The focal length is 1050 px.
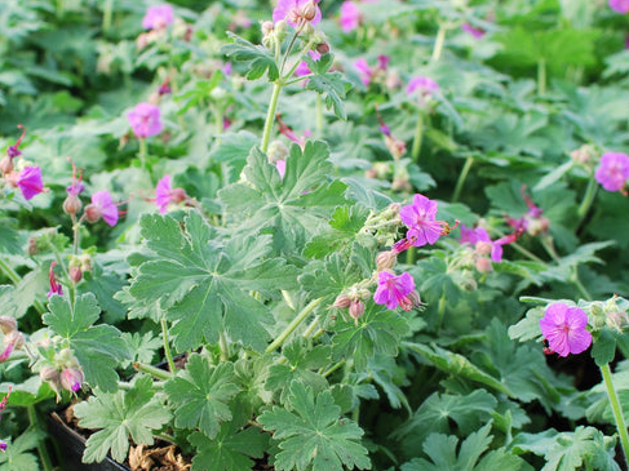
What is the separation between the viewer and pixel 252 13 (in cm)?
395

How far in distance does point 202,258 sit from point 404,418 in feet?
2.54

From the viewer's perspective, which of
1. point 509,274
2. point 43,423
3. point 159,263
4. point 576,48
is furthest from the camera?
point 576,48

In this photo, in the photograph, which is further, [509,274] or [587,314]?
[509,274]

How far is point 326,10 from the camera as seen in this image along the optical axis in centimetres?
441

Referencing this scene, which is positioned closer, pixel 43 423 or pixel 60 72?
pixel 43 423

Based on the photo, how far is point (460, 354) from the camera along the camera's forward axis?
96.9 inches

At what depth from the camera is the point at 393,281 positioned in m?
1.70

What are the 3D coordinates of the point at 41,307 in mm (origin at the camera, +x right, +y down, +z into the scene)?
(-528, 140, 2012)

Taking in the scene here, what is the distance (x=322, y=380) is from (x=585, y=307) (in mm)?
484

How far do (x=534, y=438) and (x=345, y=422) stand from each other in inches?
18.9

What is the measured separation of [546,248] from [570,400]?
49 centimetres

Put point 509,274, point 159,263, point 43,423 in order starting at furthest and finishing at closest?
point 509,274
point 43,423
point 159,263

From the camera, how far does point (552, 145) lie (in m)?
3.12

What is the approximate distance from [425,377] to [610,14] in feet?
7.06

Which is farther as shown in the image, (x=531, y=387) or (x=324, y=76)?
(x=531, y=387)

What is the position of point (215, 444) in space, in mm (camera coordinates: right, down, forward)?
(-176, 370, 1842)

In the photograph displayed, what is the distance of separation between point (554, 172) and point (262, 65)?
4.04 feet

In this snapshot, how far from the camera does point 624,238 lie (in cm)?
303

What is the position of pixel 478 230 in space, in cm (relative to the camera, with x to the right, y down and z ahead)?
(37, -1, 243)

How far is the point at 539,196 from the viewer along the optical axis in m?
2.96

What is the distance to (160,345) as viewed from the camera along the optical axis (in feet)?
6.65

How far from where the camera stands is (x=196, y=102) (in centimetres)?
292
